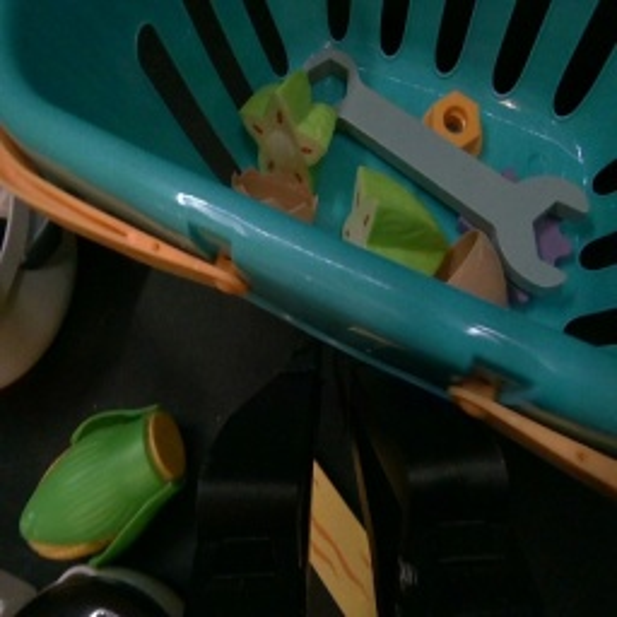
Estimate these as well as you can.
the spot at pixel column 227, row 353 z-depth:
0.194 m
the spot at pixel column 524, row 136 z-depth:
0.179 m
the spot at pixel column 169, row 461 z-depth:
0.163 m
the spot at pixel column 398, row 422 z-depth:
0.083 m
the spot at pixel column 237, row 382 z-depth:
0.190 m
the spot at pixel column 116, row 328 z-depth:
0.206 m
